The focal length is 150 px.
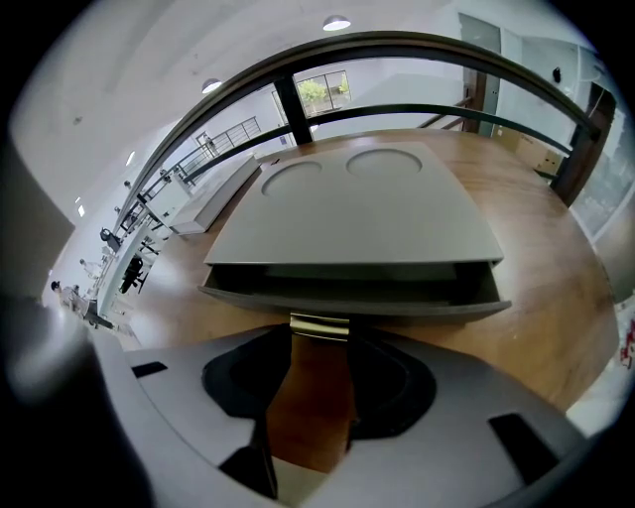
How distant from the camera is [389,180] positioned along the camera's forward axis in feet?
0.382

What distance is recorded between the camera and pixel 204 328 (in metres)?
0.146

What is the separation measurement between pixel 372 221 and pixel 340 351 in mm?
98

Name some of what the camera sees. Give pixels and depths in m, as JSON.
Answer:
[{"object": "lid", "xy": [356, 214], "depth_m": 0.103}]

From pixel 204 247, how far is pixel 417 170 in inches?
13.15

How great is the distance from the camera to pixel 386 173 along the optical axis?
12.4 cm

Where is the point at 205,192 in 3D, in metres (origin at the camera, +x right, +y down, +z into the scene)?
(-0.283, -0.154, 0.310)

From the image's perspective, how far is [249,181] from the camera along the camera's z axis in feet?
1.154

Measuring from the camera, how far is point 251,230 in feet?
0.421

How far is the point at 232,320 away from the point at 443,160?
410mm

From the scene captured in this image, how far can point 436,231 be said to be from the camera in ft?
0.256

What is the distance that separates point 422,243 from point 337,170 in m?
0.116

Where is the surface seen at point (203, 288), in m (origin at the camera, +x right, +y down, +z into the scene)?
(-0.111, 0.034, 0.123)

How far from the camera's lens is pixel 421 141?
255 mm

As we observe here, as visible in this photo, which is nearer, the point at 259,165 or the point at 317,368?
the point at 317,368

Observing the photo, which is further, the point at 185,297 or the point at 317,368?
the point at 185,297

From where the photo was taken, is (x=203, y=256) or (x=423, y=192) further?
(x=203, y=256)

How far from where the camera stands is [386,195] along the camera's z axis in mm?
106
